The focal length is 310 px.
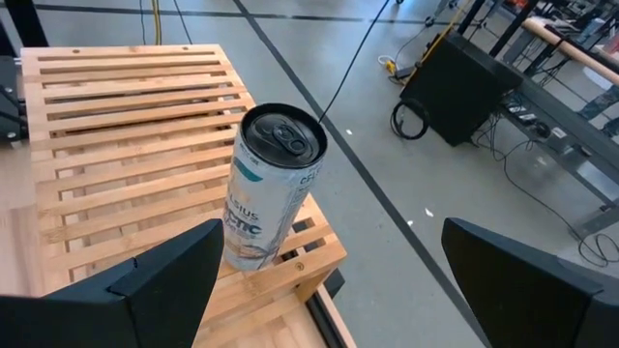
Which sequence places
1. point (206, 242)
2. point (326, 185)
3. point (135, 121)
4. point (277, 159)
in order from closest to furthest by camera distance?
1. point (206, 242)
2. point (277, 159)
3. point (135, 121)
4. point (326, 185)

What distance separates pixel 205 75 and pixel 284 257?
0.942 feet

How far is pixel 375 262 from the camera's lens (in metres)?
1.513

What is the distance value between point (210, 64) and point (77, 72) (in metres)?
0.171

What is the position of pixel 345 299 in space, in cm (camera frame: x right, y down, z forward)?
(17.2, 53.7, 135.7)

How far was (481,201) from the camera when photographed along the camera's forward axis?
2.028m

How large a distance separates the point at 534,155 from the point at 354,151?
1.700m

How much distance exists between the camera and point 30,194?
0.440 meters

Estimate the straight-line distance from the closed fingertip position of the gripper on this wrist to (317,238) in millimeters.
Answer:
233

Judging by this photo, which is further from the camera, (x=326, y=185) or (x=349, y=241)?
(x=326, y=185)

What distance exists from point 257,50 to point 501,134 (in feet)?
7.025

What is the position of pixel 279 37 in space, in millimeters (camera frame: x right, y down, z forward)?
(-226, -1155, 2600)

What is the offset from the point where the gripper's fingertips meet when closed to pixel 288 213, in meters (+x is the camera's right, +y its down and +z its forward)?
(-0.023, 0.008, 0.110)

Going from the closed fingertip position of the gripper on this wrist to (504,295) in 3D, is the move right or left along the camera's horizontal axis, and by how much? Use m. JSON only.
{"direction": "right", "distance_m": 0.039}

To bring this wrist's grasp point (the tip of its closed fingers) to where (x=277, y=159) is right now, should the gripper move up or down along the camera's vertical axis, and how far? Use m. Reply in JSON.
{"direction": "up", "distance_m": 0.028}

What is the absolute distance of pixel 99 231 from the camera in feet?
0.902

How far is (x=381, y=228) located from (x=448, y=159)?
914mm

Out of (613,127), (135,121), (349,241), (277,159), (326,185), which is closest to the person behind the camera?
(277,159)

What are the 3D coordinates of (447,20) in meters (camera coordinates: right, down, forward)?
(1.728, -1.896, 3.794)

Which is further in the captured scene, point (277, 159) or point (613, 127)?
point (613, 127)

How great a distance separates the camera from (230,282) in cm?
28.1

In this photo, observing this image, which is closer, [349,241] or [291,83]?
[349,241]

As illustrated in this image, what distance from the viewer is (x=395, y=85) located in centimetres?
266.0

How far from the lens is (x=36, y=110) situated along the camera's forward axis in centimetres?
33.5

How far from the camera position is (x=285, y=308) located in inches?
17.26

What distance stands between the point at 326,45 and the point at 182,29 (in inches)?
46.49

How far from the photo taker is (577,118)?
75.37 inches
